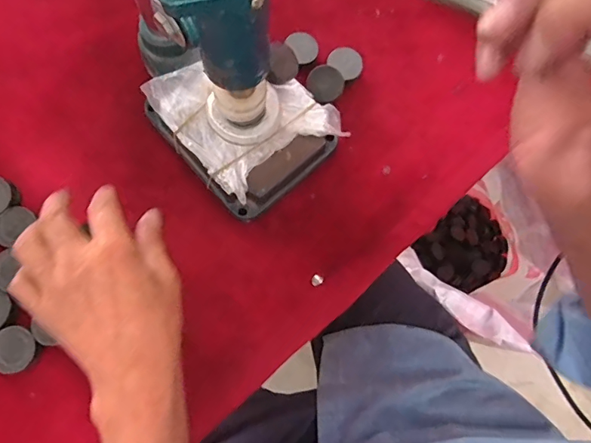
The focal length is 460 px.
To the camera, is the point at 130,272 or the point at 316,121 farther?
the point at 316,121

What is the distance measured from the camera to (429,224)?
0.402 m

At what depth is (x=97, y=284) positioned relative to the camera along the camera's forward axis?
11.20 inches

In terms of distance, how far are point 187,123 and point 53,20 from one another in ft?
0.641

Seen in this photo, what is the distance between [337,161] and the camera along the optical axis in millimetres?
409

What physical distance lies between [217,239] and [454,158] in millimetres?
223

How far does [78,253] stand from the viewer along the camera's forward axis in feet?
0.962

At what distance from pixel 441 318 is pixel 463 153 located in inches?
10.04

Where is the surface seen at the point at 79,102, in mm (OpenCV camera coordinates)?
(-203, -113, 411)

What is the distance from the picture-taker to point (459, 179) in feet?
1.344

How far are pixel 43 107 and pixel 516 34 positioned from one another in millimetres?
397

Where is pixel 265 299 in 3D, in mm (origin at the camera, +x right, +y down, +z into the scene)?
(-26, 62, 381)

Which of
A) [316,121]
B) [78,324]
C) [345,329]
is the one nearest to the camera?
[78,324]

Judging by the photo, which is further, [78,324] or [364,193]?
[364,193]

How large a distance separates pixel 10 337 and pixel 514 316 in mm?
588

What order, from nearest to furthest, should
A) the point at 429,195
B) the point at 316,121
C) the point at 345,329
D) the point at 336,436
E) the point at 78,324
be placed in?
the point at 78,324 → the point at 316,121 → the point at 429,195 → the point at 336,436 → the point at 345,329

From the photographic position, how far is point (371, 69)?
420mm

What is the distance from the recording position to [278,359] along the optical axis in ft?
1.214

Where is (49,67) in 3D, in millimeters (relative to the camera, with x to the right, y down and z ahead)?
(-237, -148, 415)

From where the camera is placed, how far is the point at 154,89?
1.170ft

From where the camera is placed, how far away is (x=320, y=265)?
39.2 centimetres

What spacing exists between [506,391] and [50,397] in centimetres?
45.4

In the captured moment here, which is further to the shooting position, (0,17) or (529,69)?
(0,17)
